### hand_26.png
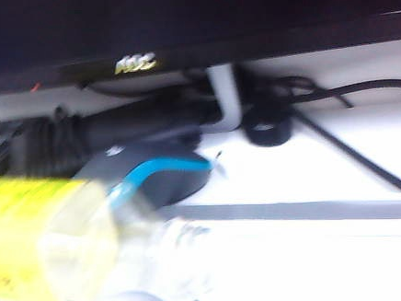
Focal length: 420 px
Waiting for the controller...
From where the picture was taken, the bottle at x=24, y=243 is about 18.1 centimetres away.
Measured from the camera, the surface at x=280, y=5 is 22.1 centimetres away.
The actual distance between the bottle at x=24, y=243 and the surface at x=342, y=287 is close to 14.5 centimetres.
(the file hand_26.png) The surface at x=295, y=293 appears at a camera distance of 19.8 centimetres.
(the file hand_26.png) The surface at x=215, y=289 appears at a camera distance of 20.8 centimetres.
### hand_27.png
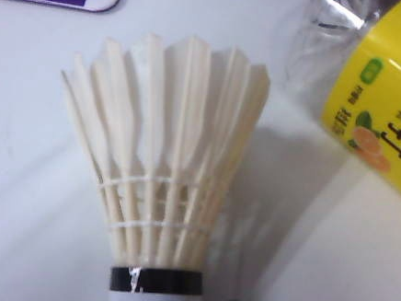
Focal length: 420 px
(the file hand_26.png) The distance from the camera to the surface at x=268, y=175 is 28.6 centimetres.
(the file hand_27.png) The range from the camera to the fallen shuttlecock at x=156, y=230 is 11.4 centimetres.
